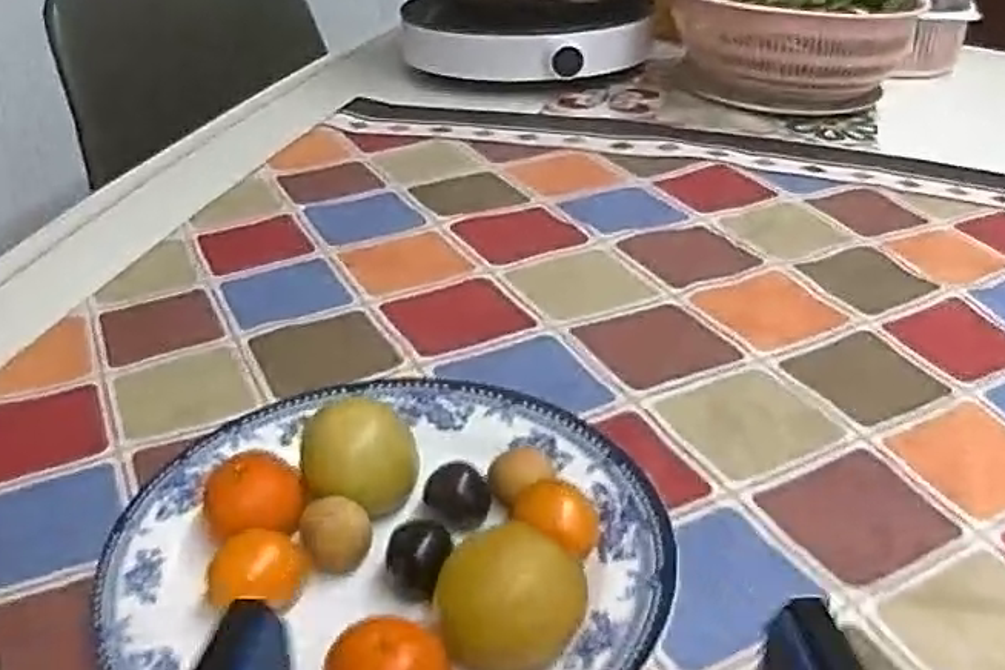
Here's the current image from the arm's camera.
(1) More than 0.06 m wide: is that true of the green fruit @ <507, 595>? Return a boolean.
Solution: false
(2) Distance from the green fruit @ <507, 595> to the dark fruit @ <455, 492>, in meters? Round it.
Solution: about 0.08 m
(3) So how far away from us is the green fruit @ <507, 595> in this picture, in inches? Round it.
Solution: about 11 in
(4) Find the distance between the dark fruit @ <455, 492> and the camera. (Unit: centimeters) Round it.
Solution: about 36 cm
